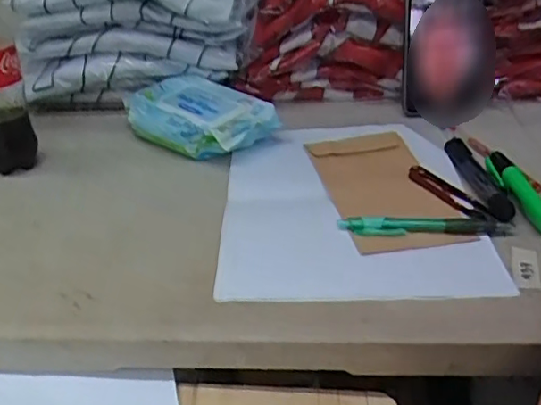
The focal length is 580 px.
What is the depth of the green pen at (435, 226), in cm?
47.5
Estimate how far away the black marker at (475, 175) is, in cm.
54.3
